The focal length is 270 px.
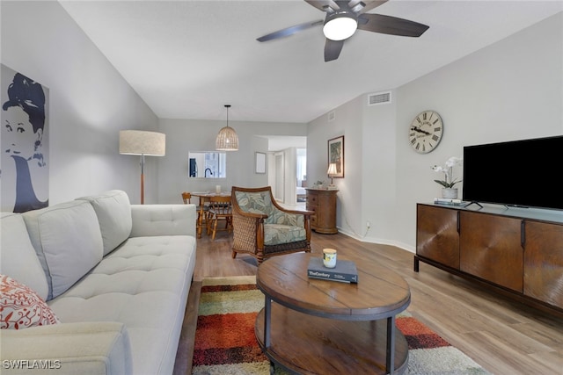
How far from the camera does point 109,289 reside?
1.33 meters

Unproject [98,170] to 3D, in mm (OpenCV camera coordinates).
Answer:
(-1941, -177, 2836)

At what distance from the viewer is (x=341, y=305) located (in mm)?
1210

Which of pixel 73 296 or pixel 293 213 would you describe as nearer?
pixel 73 296

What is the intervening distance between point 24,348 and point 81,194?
92.2 inches

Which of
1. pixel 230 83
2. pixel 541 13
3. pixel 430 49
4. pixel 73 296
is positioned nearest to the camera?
pixel 73 296

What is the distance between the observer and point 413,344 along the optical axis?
1644 millimetres

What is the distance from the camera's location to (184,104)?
193 inches

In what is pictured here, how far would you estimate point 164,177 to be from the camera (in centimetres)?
604

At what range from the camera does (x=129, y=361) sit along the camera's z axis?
2.13 feet

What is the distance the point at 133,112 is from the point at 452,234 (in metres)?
4.46

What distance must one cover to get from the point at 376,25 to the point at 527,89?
5.41ft

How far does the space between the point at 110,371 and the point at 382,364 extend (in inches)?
46.3

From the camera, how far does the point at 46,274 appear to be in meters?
1.22

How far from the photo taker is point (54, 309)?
1.14 m

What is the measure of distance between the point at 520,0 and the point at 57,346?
3.24 metres

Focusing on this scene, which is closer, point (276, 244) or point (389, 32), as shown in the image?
point (389, 32)

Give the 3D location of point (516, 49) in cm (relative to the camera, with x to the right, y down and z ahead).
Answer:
(221, -130, 252)

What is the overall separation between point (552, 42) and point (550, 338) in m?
2.35

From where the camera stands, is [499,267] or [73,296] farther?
[499,267]

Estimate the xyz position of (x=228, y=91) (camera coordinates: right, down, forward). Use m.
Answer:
(-0.83, -1.50, 4.20)

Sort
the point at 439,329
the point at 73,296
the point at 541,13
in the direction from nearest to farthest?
the point at 73,296
the point at 439,329
the point at 541,13

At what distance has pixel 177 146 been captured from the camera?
6090 mm
